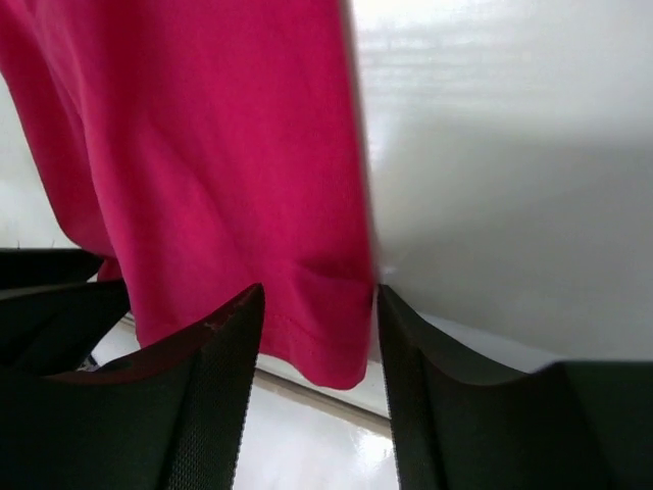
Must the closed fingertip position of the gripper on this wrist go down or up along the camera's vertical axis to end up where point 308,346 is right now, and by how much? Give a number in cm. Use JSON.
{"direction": "down", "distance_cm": 2.4}

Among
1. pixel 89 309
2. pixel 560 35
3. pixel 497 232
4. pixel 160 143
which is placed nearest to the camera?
pixel 560 35

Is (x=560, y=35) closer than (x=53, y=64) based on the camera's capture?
Yes

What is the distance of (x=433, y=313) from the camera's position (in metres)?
0.143

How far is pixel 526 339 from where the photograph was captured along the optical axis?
12.9 cm

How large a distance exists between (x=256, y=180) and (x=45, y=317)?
122mm

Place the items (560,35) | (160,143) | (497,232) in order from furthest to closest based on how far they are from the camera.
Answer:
(160,143), (497,232), (560,35)

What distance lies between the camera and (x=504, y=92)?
96 millimetres

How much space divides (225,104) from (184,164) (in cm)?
3.4

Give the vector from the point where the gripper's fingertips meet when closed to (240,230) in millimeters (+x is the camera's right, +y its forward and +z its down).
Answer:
(-33, 13, -24)

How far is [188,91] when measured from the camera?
140 mm

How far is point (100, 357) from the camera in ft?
1.153

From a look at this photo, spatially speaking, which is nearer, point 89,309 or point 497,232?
point 497,232

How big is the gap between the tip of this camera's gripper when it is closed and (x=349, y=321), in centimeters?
1.7

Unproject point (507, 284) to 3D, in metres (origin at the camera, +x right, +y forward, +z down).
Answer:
(0.053, 0.123, 0.013)

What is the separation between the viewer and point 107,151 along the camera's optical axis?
15.1cm

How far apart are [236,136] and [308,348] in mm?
89

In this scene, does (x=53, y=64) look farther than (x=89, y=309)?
No

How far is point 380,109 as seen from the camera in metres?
0.114

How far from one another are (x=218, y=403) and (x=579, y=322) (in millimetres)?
103

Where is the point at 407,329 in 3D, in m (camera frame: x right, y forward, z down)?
(0.018, 0.100, 0.022)

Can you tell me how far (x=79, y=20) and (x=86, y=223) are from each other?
0.106m

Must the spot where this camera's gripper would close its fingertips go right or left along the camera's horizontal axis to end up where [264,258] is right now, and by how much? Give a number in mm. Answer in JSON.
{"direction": "left", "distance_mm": 23}

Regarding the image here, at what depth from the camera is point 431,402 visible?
2.56 inches

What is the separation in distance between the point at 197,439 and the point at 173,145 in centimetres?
11.2

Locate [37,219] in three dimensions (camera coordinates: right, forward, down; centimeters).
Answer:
(-20.8, 27.6, -1.5)

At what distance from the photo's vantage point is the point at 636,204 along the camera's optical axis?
94 mm
